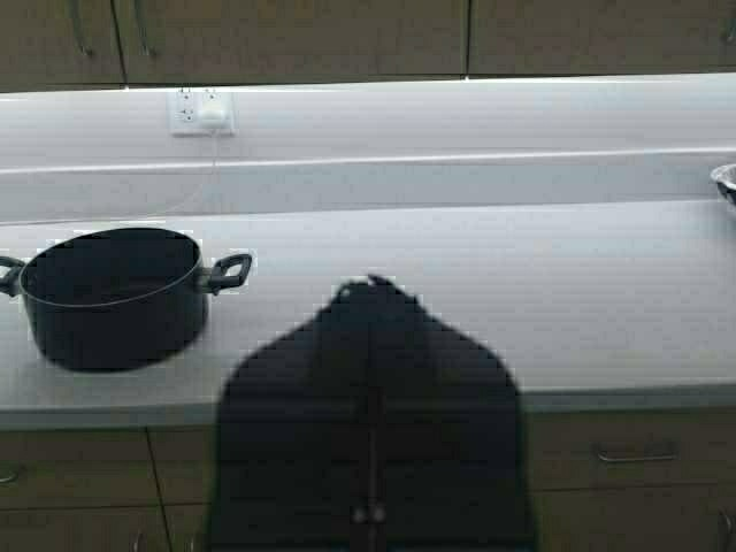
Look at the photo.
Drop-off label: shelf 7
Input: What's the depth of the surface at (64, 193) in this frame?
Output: Estimated at 1.23 meters.
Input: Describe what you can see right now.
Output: I see a white countertop with a black two-handled pot on the left, a wall outlet with something plugged in, wooden cabinets above and drawers below, part of a bowl-like object at the right edge, and a dark gripper in the foreground.
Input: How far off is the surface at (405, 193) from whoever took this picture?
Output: 1.22 meters, roughly.
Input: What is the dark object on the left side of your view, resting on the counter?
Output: It's a black cooking pot with two side handles.
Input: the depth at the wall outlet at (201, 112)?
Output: It's 1.17 meters away.
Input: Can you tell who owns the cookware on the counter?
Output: No, I can't tell who owns it from the picture.
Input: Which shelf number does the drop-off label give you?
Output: Shelf 7.
